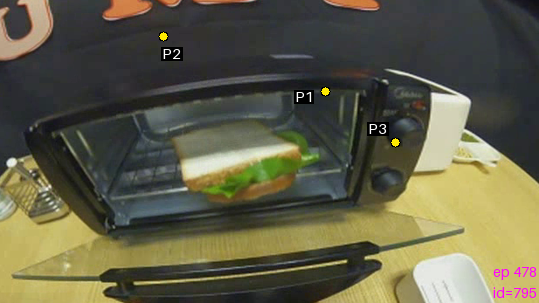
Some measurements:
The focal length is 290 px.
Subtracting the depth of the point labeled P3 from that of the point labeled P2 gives 36 cm.
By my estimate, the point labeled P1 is 24 cm from the camera.
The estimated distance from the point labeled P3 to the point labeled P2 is 60 cm.
